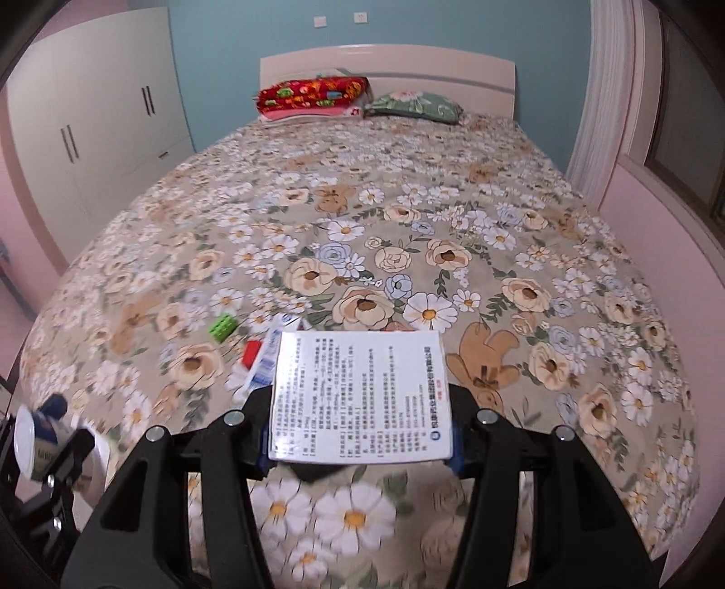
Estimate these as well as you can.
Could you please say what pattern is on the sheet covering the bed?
The sheet has a floral pattern with white and peach-coloured flowers.
whats closer to the camera the small white box at (360, 394) or the green block at (223, 326)
The small white box.
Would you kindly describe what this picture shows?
A gripper holds a white box with printed text above a large bed, with a few small items on the bed, pillows by the headboard and a white wardrobe to the left.
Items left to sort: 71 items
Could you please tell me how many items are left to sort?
There are 71 items left to sort.
What's the camera depth reading for the spot at (268, 358), in centimeters?
About 31.0 centimeters.
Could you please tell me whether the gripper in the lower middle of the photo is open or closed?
It is closed around a white box.
